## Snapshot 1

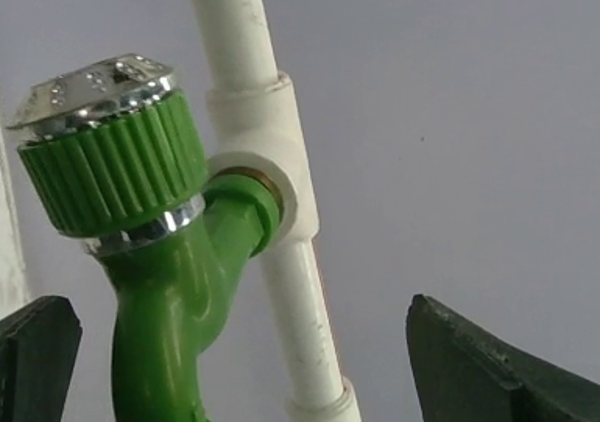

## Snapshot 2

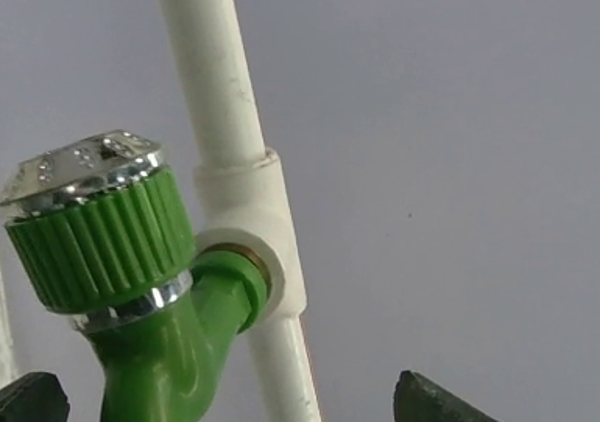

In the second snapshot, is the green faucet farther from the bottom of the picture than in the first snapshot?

No

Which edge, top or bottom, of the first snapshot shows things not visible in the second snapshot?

Bottom

